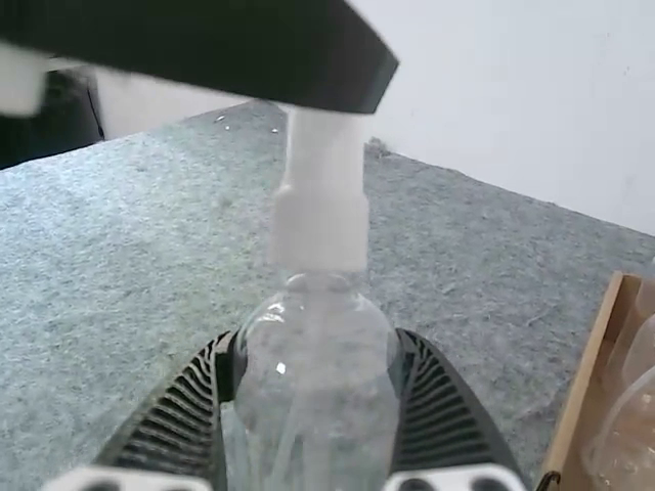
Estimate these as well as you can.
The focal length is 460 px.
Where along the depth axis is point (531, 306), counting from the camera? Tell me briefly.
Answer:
Roughly 13.4 in from the viewpoint.
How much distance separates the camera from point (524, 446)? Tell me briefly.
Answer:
9.9 in from the camera.
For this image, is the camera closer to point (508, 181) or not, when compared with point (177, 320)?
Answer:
Nope.
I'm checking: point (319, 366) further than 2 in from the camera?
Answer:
Yep.
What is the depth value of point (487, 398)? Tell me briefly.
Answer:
Close to 11.0 in.
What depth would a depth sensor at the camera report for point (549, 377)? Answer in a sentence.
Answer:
The camera is 11.3 in from point (549, 377).
